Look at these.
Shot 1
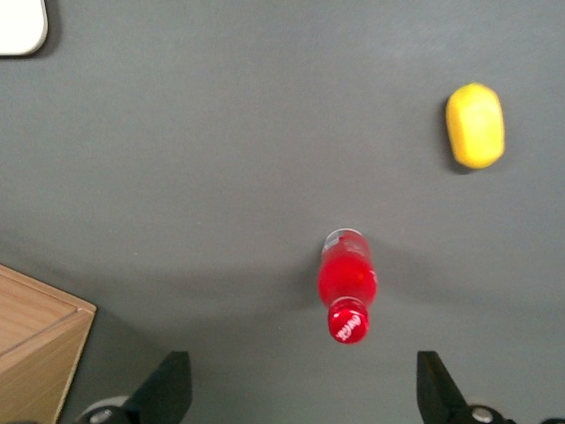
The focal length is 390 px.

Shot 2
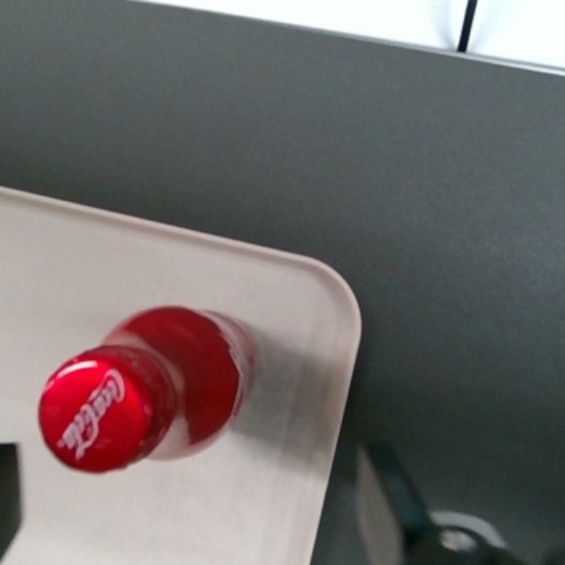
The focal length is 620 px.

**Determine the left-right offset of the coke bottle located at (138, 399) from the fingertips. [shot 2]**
9 millimeters to the left.

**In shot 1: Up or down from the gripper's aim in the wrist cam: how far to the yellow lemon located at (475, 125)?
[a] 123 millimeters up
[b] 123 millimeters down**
[a] 123 millimeters up

